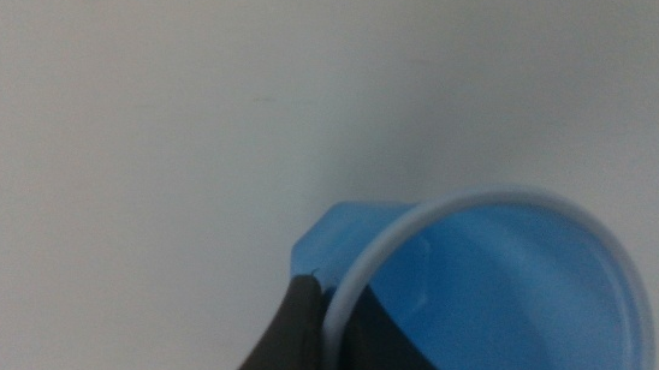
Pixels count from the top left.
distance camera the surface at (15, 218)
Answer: Along the camera's viewing axis, the surface at (15, 218) is 188 mm out.
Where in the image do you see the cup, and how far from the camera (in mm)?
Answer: (503, 287), 172 mm
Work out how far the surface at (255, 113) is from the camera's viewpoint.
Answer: From where the picture was taken, the surface at (255, 113) is about 192 mm away.
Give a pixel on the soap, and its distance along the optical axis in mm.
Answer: I don't see any soap in this image.
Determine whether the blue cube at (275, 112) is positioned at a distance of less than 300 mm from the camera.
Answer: I can't spot any blue cube.
